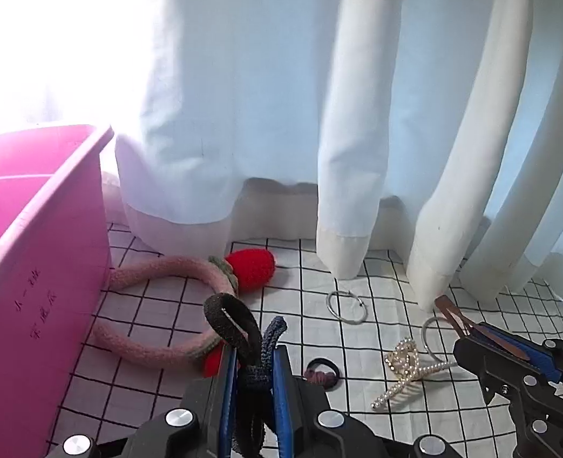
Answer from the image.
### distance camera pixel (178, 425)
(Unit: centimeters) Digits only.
6.8

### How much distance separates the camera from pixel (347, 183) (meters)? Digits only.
0.359

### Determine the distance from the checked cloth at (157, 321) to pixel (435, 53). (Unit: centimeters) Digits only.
45.3

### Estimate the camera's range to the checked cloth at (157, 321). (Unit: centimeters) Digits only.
33.8

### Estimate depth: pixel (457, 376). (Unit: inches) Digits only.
13.2

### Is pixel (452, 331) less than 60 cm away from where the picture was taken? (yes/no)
yes

